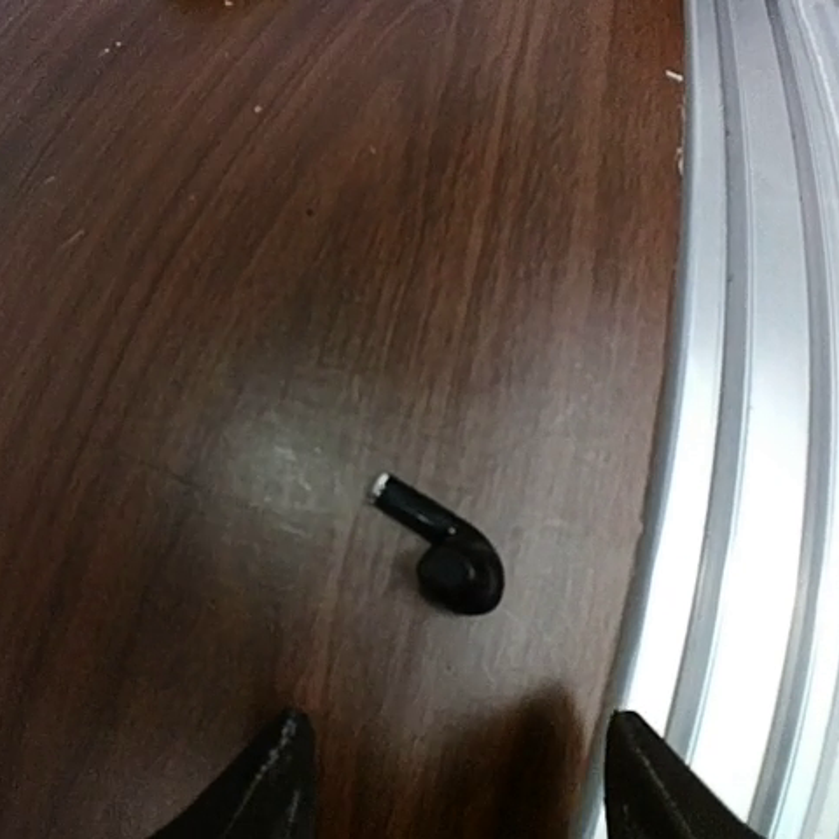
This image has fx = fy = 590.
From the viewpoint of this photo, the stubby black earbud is 0.105 m away.
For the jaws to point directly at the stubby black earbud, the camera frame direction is up.
